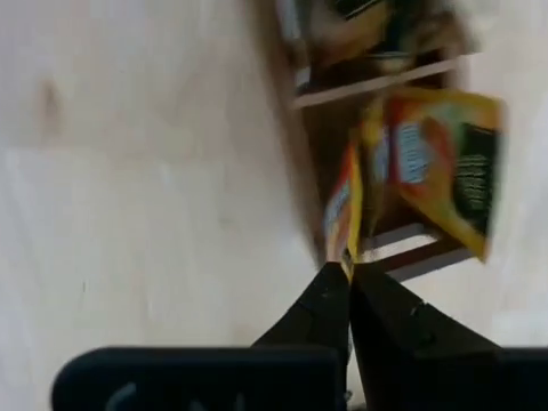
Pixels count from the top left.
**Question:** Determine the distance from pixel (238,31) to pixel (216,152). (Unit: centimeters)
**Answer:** The distance from pixel (238,31) to pixel (216,152) is 5.9 cm.

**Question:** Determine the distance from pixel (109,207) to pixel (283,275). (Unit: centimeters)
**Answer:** The distance from pixel (109,207) to pixel (283,275) is 10.2 cm.

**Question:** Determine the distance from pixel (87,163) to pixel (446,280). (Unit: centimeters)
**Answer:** The distance from pixel (87,163) to pixel (446,280) is 22.6 cm.

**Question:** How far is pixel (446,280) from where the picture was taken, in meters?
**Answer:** The camera is separated from pixel (446,280) by 0.240 m.

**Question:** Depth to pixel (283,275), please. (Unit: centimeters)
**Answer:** The z-distance from the camera to pixel (283,275) is 22.3 cm.

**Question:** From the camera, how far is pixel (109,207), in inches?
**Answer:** The depth of pixel (109,207) is 7.7 in.

